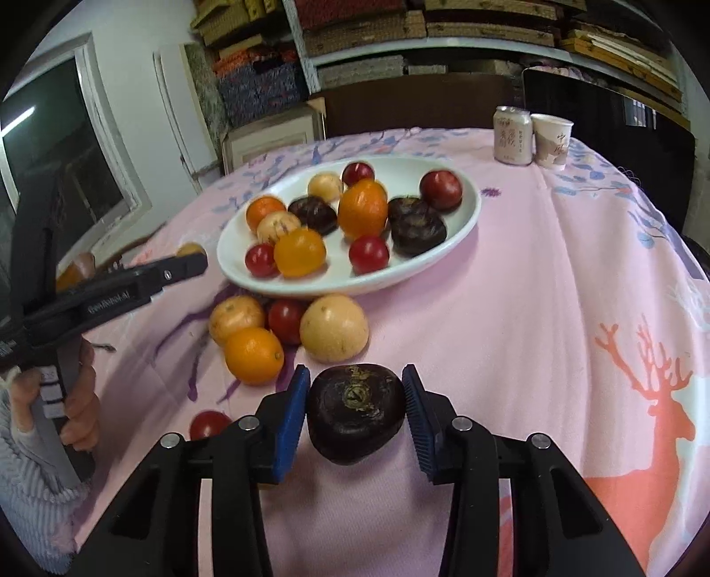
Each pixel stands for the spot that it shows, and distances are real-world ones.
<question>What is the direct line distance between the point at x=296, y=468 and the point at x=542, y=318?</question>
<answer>~176 mm</answer>
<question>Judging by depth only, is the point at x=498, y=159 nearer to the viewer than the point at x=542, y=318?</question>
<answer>No</answer>
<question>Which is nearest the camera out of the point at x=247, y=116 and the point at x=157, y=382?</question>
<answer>The point at x=157, y=382</answer>
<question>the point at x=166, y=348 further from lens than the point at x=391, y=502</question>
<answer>Yes</answer>
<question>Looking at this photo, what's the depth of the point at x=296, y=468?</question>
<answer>~124 mm</answer>
